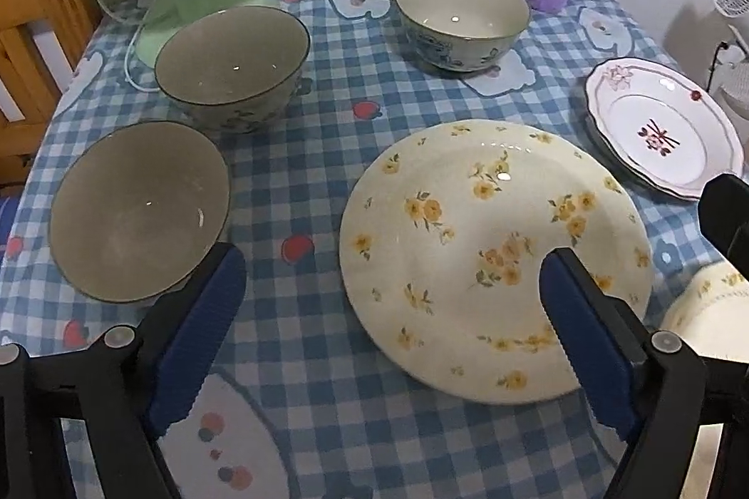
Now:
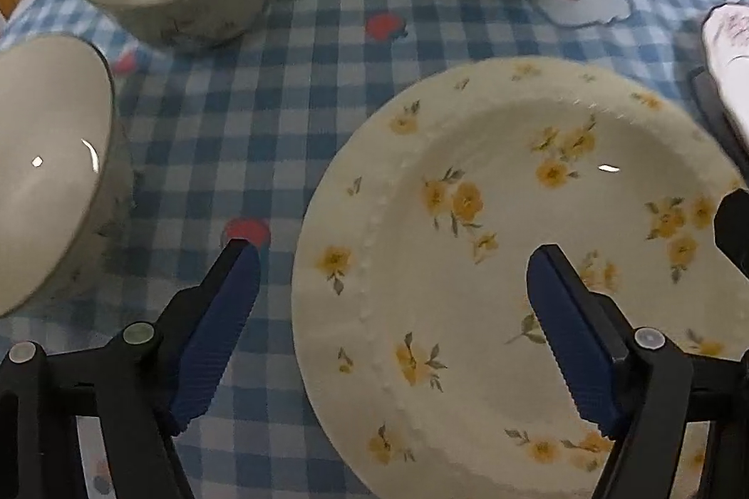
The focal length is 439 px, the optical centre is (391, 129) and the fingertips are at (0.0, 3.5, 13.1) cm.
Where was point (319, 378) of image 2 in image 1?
[363, 304]
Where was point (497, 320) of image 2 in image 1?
[461, 276]
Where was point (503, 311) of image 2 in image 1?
[464, 271]
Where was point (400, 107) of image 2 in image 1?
[386, 158]
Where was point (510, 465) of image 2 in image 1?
[483, 351]
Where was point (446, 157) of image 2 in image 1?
[417, 184]
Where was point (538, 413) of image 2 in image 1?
[495, 327]
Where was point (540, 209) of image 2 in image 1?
[478, 211]
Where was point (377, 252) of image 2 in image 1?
[386, 239]
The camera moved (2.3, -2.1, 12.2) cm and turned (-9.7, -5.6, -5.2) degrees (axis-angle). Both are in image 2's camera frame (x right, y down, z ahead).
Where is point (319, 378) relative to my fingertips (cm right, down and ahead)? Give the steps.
Match in image 1: (363, 304)
Lens distortion: too large to triangulate
Depth ≈ 12.1 cm
Right of the camera ≈ -2.3 cm
Down from the camera ≈ 7.8 cm
Offset = (right, down, depth) − fingertips = (-2.3, 7.8, 12.1) − (0.0, 3.5, 13.1) = (-2.3, 4.3, -1.0) cm
If I closed now, would that point be between the fingertips? no
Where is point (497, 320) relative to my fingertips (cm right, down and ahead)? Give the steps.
Match in image 1: (461, 276)
Lens distortion: large, but it has little effect on this depth
Without the rotation = (461, 276) rotated by (9.7, 5.6, 5.2) degrees = (492, 206)
Disparity in y = 206 − 320 = -114 px
Pixels from centre = 206 − 129 = 77 px
Depth = (focal length × move down − pixels from centre × move ahead) ÷ disparity = (439 × (-2.1) − 77 × 12.2) ÷ (-114) = (-921.9 − 939.4) ÷ (-114) = -1861.3 ÷ (-114) = 16.3 cm
Right of the camera ≈ 4.3 cm
Down from the camera ≈ 7.7 cm
Offset = (right, down, depth) − fingertips = (4.3, 7.7, 16.3) − (0.0, 3.5, 13.1) = (4.3, 4.2, 3.2) cm
If I closed now, would that point be between the fingertips? no
